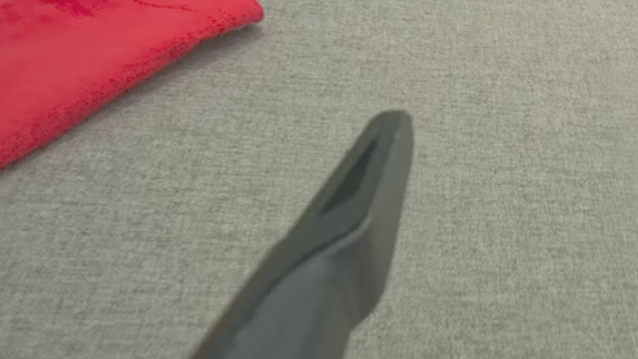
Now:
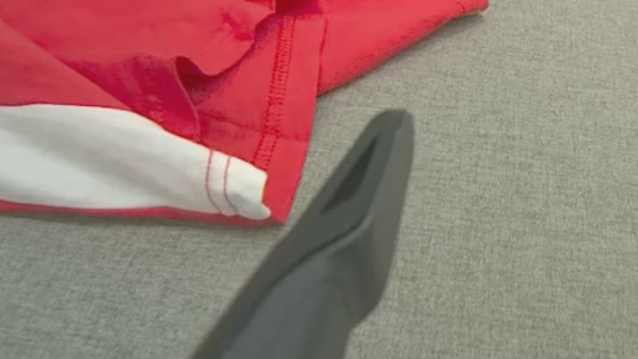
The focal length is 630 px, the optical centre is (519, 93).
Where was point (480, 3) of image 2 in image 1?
[248, 12]
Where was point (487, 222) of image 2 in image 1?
out of view
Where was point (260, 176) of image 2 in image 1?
out of view
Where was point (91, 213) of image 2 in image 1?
out of view
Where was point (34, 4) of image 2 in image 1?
out of view
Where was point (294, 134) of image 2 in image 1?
out of view
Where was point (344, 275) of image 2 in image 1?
on the gripper
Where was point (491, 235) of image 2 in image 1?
out of view
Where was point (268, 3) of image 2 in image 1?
out of view
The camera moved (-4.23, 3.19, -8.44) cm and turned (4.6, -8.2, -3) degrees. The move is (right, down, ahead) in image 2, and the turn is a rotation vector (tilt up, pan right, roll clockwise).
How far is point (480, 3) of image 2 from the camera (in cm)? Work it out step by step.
Match in image 1: (248, 12)
Lens distortion: small
Without the rotation = (248, 12) rotated by (-4.6, 8.2, 3) degrees = (354, 55)
Shift in x = 354 - 480 = -126 px
Pixels from centre = 354 - 519 = -165 px
Depth = (focal length * move right - pixels from centre * move ahead) / shift = (630 * (-4.23) - (-165) * (-8.44)) / (-126) = (-2664.9 - 1392.6) / (-126) = -4057.5 / (-126) = 32.2 cm
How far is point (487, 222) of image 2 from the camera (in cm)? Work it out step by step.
Match in image 1: out of view, so can't triangulate
Estimated depth ≈ 23.0 cm
